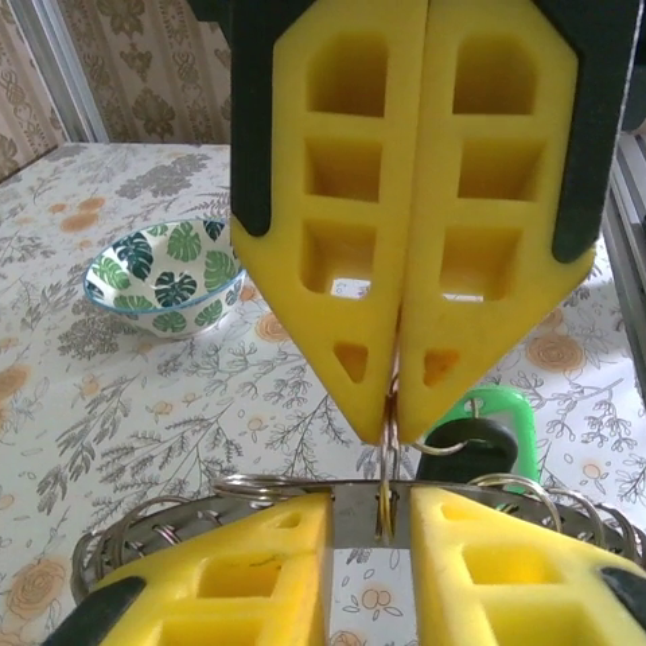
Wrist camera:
side shift to align with the leaf-patterned bowl near (172, 276) ... 6 inches left
TCP approach offset of the leaf-patterned bowl near (172, 276) ... 13 inches
